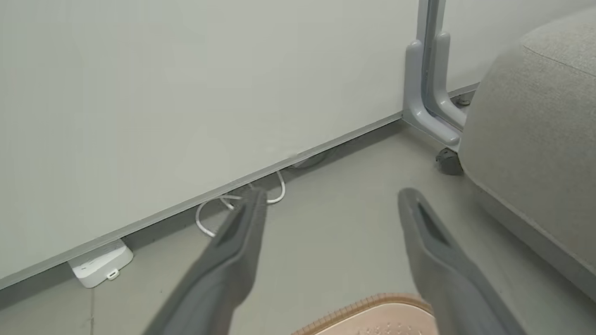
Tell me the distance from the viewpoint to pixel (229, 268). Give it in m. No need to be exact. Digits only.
0.08

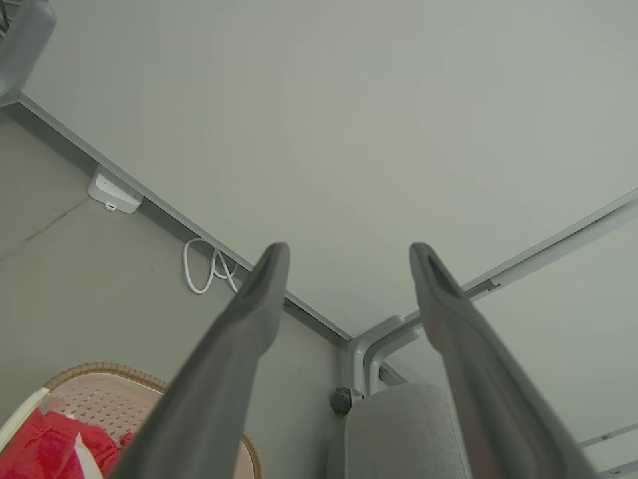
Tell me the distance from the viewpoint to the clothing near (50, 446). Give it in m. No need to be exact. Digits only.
0.38

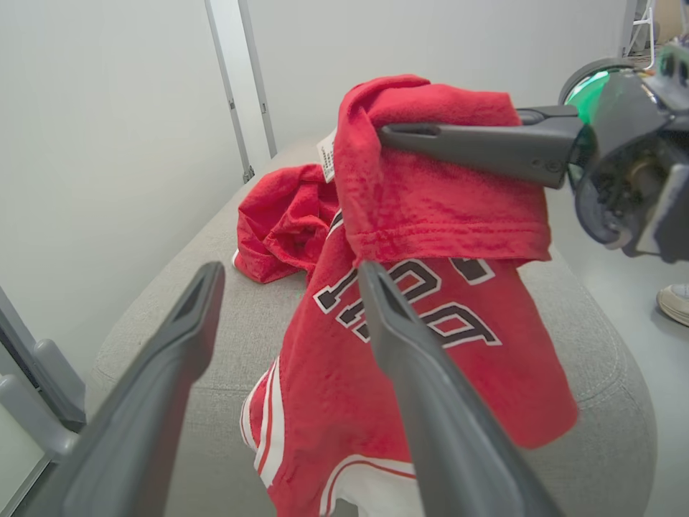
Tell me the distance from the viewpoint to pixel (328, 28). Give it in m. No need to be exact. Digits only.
1.10

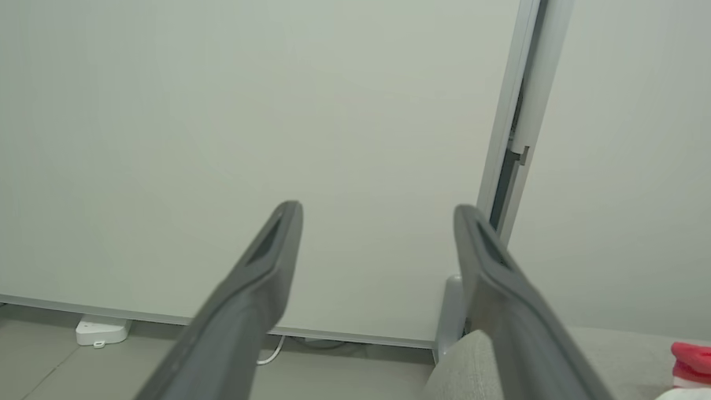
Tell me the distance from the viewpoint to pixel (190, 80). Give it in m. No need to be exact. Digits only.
0.63

